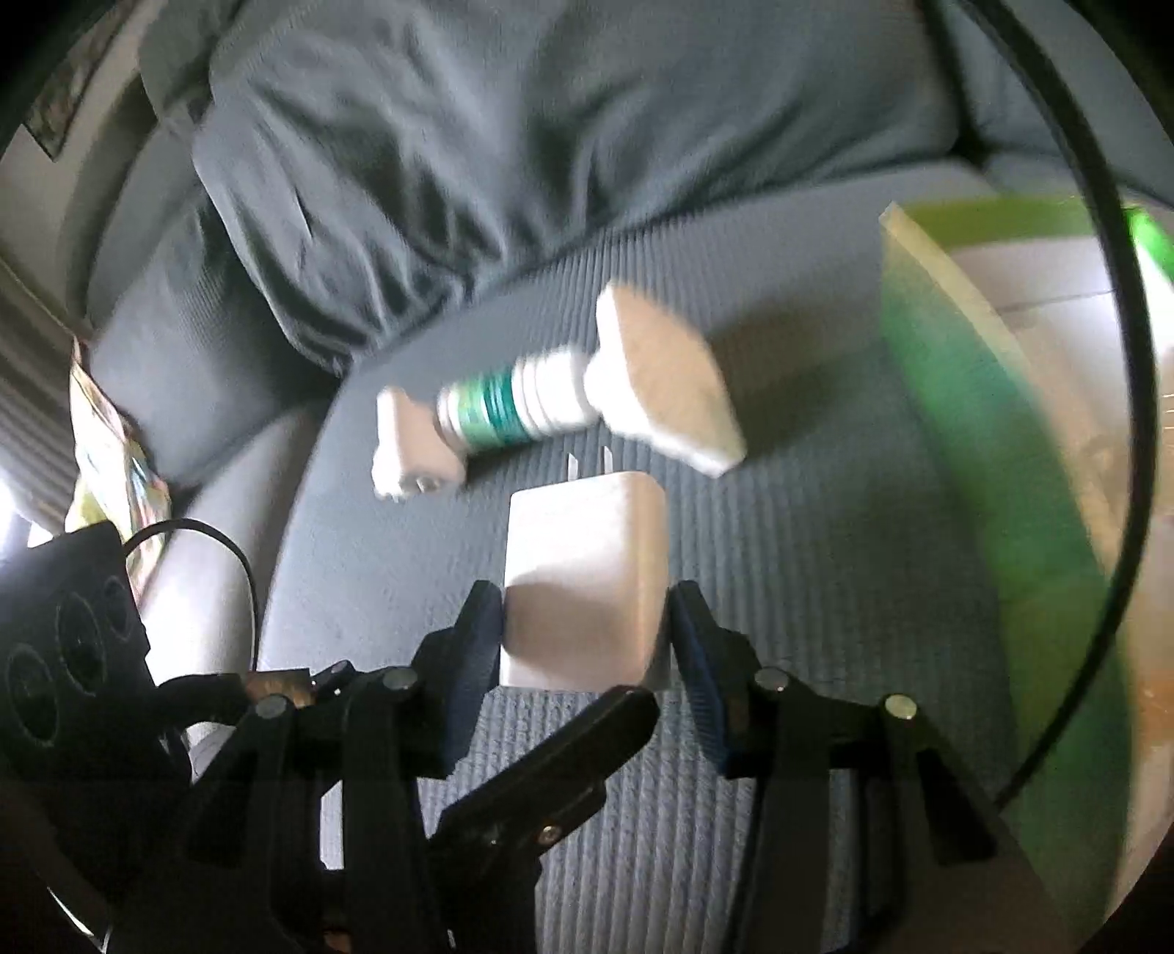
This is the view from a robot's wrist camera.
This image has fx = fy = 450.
how wide the white plastic plug-in charger block is? In cm, please. Roughly is fine. 4 cm
